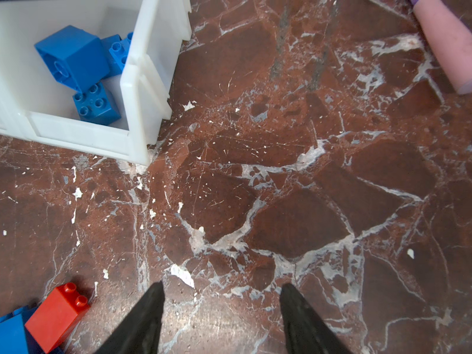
### Does dragging the marble rightward take it away from the middle of the image?
yes

### For an observer opposite the camera and looking at it, does the blue brick near x=70, y=50 appear to the left of the marble?
no

